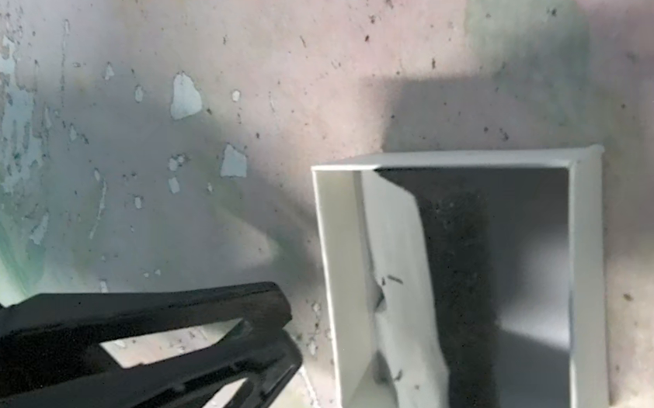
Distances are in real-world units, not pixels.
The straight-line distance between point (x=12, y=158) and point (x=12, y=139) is 0.5 inches.
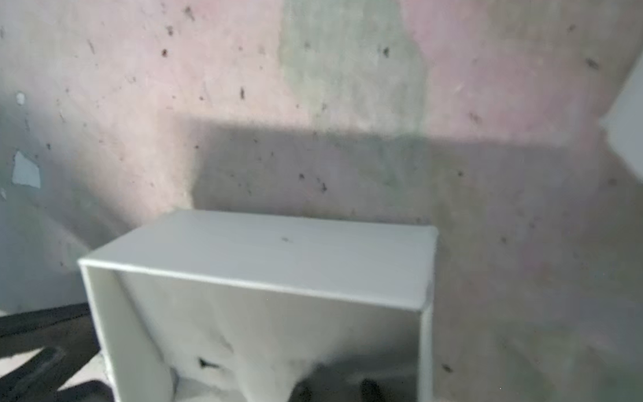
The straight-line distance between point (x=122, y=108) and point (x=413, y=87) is 3.3 inches.
